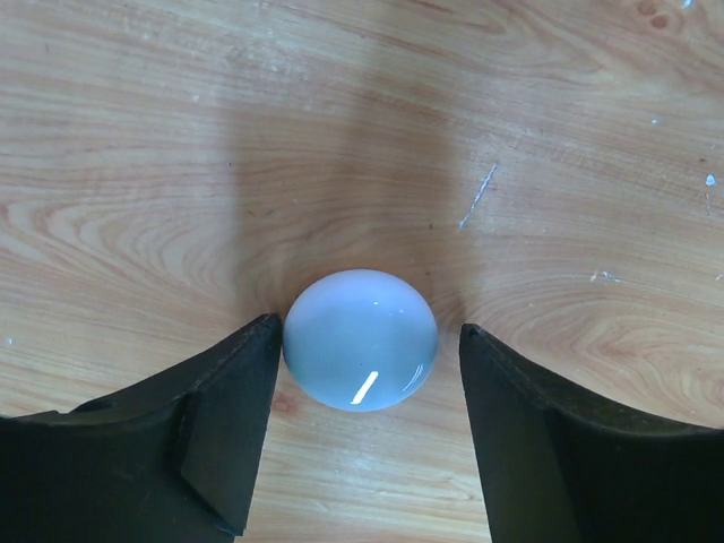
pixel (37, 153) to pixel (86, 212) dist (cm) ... 1.9
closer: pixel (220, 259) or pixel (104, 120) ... pixel (104, 120)
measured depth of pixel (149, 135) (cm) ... 12.1
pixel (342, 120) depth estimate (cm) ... 12.1
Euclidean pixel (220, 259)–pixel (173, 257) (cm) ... 1.5
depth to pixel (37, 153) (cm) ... 12.3
